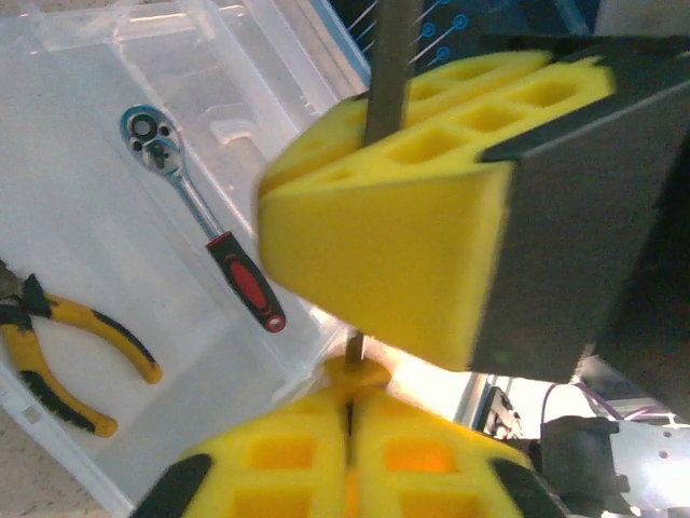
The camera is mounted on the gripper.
**Range to the ratchet seen at (246, 283)?**
24.4 cm

**depth from camera for the point at (378, 421)**
7.4 cm

**Determine whether the point at (391, 340) is located at a distance greater than 3.8 cm from the camera.**
Yes

**distance from camera to the point at (336, 199)?**
6.1 cm

**Could you estimate how far the yellow-handled pliers seen at (113, 340) is from the camera?**
25.7 cm

**Taking depth into account, what's the distance between the ratchet seen at (246, 283) and the yellow-handled pliers seen at (113, 340)?**
9.3 cm

**The point at (409, 453) vs the point at (174, 383): is the first one farther from the camera?**
No

**How far into the scene is the point at (302, 376), counting from the camera?**
35.5 cm

